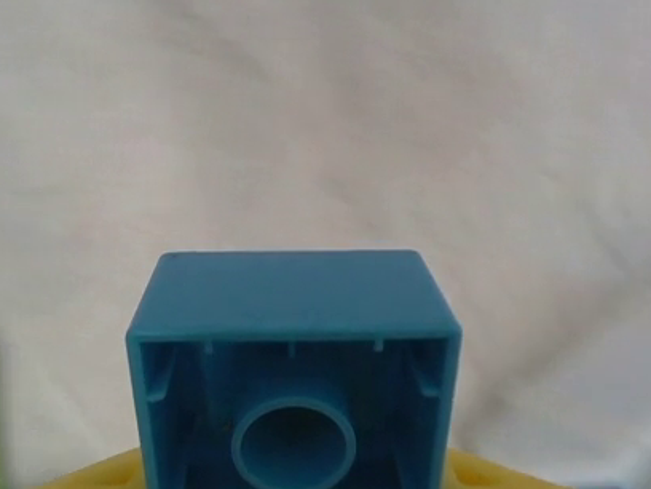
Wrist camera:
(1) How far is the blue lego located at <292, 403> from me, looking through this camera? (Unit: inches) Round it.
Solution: Roughly 3 in from the viewpoint.
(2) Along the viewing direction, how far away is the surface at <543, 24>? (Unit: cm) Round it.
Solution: Looks like 32 cm.
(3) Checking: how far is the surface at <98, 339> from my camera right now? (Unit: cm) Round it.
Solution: 23 cm, roughly.
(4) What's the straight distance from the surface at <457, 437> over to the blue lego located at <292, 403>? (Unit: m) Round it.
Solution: approx 0.27 m
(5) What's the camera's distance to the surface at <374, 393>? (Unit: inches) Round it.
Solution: 3 in.
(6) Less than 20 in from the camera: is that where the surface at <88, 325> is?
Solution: yes
